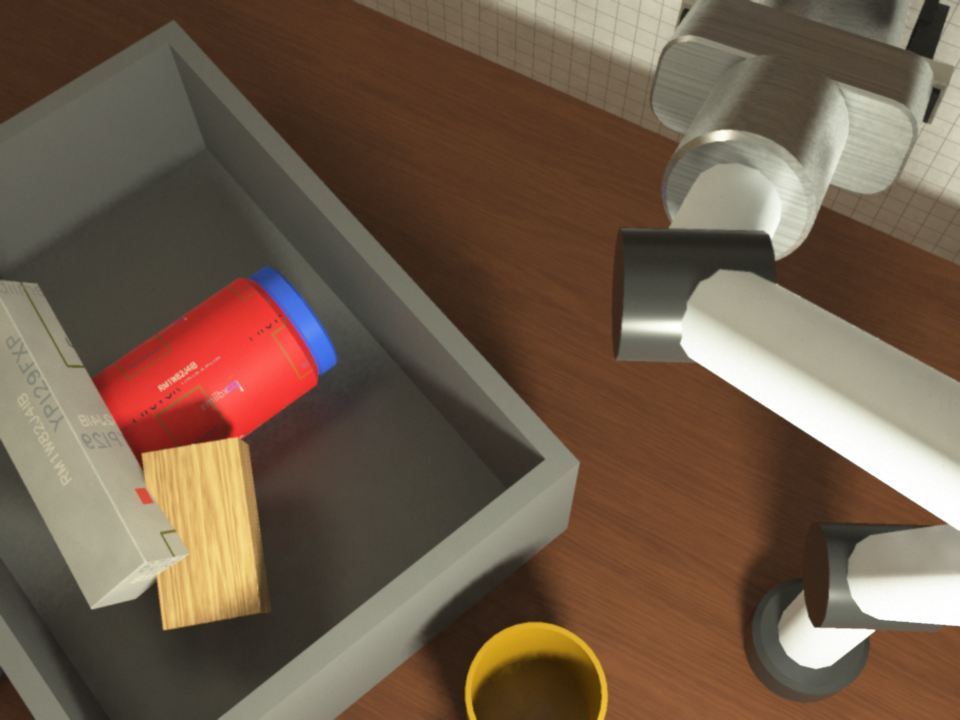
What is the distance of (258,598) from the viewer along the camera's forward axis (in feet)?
2.218

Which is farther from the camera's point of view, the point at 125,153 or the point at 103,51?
the point at 103,51

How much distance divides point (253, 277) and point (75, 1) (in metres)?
0.345

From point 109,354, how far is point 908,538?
1.774 feet

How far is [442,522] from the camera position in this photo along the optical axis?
0.777m

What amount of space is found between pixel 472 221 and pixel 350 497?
22.2 centimetres

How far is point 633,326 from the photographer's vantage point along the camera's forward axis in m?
0.459

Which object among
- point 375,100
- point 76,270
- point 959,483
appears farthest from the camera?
point 375,100

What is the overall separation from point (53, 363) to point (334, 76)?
1.140 ft

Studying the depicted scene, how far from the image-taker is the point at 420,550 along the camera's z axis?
769 millimetres

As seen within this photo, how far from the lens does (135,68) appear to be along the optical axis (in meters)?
0.791

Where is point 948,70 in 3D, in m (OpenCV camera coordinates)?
(0.235, -0.145, 0.614)

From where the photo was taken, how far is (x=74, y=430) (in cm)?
66.9

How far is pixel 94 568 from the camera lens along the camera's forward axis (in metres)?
0.661

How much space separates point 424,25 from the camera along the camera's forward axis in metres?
1.115

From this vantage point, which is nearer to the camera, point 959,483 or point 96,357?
point 959,483

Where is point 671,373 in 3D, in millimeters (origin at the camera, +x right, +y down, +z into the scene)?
(129, 9, 823)
